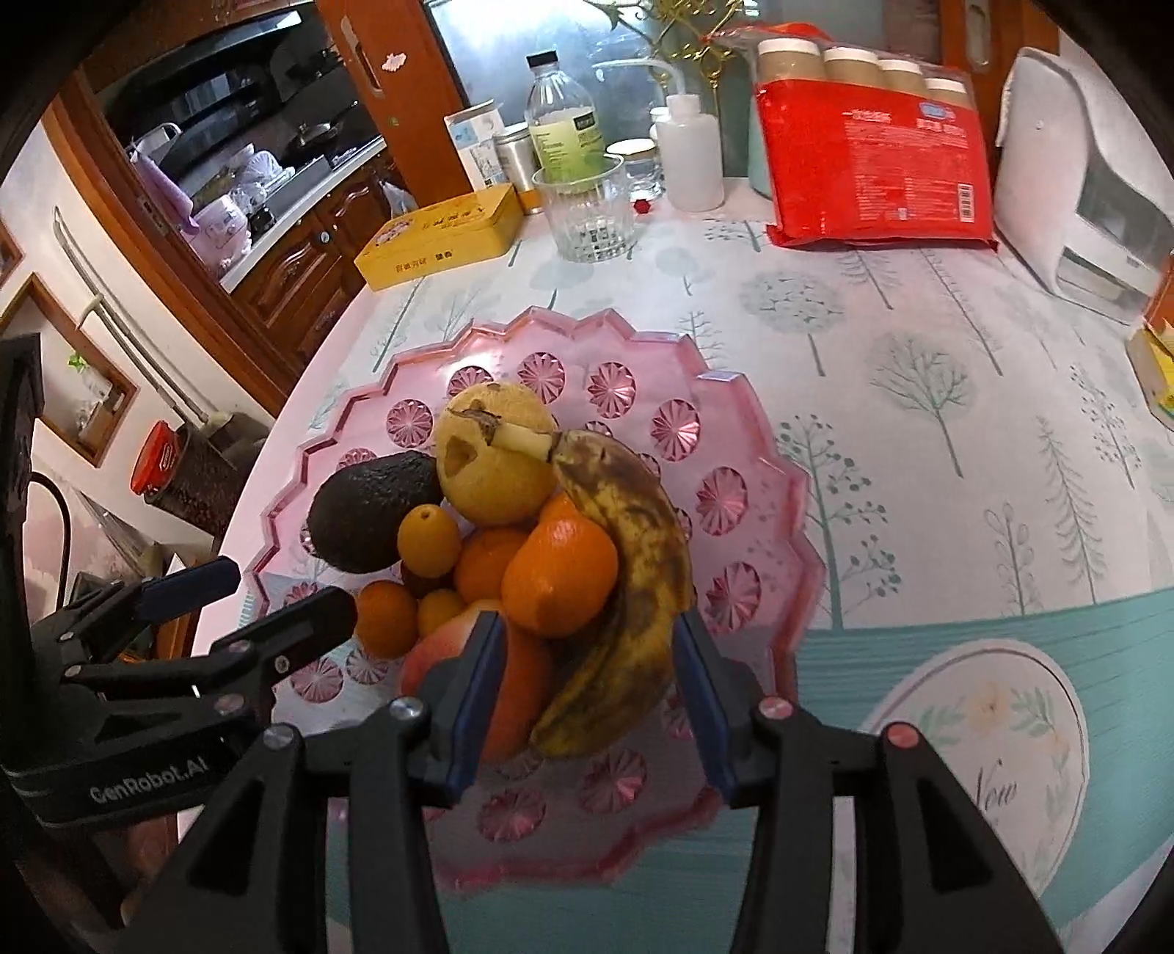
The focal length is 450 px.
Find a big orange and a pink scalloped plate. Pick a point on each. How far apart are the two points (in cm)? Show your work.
Big orange: at (560, 580), depth ≈ 15.4 cm
Pink scalloped plate: at (734, 390), depth ≈ 18.0 cm
Difference across the image ≈ 10.4 cm
Depth difference = 18.0 - 15.4 = 2.6 cm
Straight-line distance = √(difference across the image² + depth difference²) = √(10.4² + 2.6²) = 10.7 cm
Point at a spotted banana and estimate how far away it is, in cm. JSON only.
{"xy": [638, 529], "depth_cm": 17.4}
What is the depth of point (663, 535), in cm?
17.5
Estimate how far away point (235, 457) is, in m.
1.06
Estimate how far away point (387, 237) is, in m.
0.42
